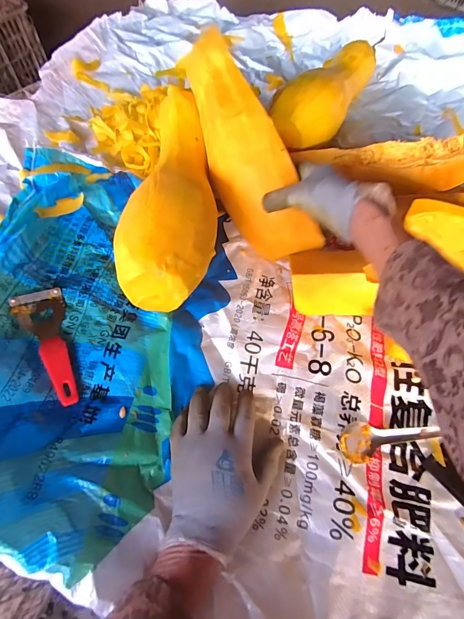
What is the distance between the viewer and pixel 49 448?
0.37 m

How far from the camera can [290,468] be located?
39.0cm

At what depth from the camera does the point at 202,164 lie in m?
0.51

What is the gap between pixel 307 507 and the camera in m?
0.37

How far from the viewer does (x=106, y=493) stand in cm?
35.5

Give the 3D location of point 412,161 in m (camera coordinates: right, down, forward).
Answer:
(0.282, -0.231, 0.545)

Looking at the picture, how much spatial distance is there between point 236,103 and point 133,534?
1.704 ft

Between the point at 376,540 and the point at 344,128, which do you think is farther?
the point at 344,128

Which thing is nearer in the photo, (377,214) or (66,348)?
(377,214)

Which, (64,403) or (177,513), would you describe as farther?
(64,403)

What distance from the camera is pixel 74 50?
27.55 inches

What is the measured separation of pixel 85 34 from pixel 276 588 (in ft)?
3.19

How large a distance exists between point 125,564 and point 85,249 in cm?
38.3

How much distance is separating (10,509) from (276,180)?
448mm

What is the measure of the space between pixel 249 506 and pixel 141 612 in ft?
0.40

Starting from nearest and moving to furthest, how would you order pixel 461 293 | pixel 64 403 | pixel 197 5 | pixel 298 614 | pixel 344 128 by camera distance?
pixel 461 293
pixel 298 614
pixel 64 403
pixel 344 128
pixel 197 5

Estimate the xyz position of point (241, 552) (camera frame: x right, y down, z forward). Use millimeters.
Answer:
(10, 242, 348)

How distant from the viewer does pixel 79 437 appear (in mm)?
382

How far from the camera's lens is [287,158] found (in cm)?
43.6

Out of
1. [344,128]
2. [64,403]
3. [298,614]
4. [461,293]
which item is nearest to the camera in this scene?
[461,293]

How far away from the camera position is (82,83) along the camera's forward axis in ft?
2.27

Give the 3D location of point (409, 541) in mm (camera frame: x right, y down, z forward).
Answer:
(182, 238, 358)

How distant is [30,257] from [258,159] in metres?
0.33
